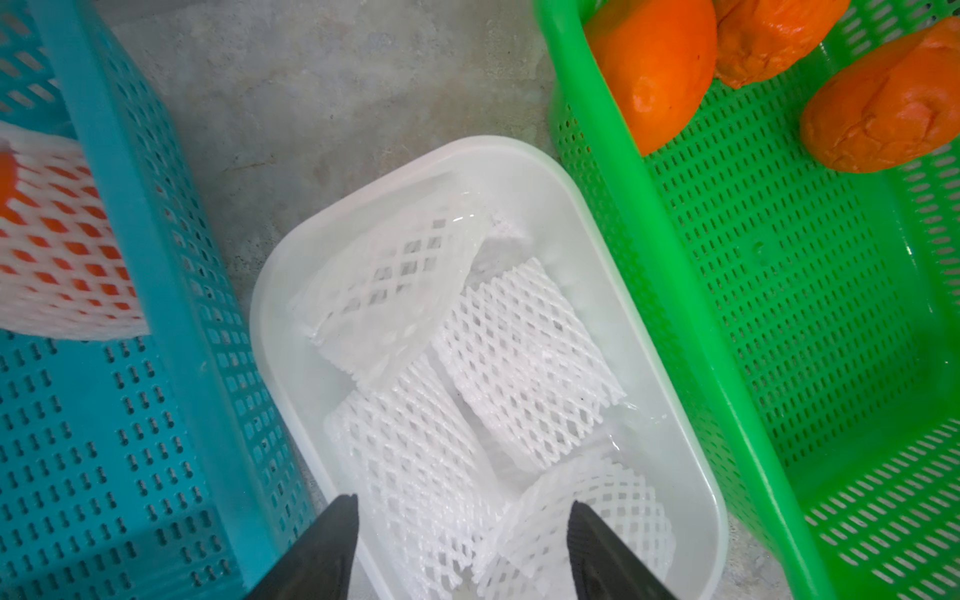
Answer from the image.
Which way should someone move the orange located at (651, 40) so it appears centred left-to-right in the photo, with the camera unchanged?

Left.

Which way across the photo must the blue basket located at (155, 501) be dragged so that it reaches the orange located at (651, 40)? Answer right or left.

Right.

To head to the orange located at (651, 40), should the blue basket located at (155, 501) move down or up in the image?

Up.

